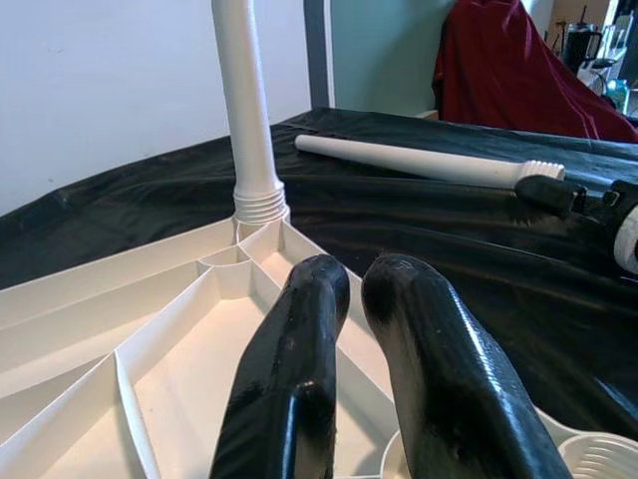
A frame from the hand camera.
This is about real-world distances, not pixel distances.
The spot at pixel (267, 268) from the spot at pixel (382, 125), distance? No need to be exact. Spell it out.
Fifty-six centimetres.
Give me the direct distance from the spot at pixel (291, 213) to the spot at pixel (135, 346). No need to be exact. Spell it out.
Twenty-four centimetres.
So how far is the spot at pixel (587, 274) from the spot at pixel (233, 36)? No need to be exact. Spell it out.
Thirty-five centimetres.
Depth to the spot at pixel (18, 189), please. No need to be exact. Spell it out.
Fifty-six centimetres.
